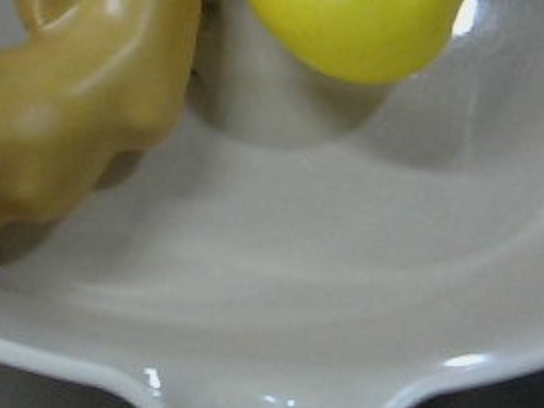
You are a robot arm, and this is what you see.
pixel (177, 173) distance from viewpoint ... 21.0 cm.
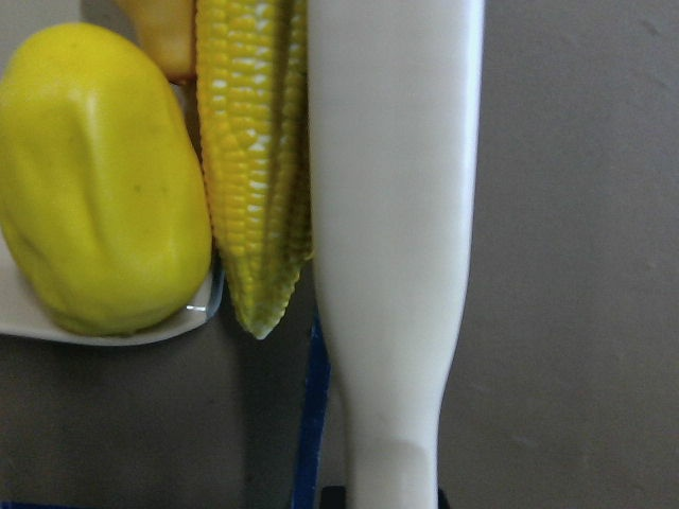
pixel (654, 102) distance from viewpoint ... 18.8 cm.
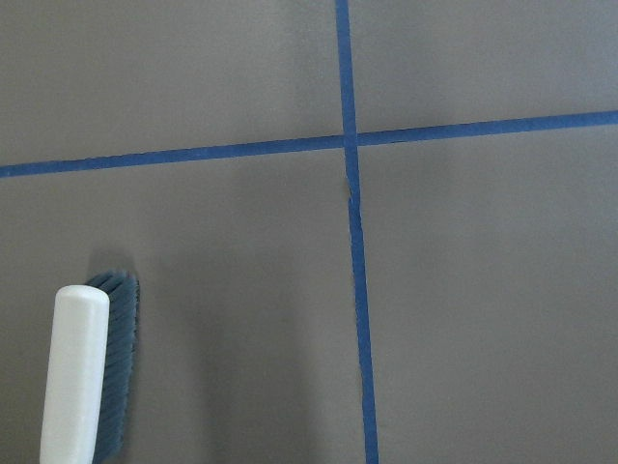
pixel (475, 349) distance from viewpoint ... 34.2 cm.
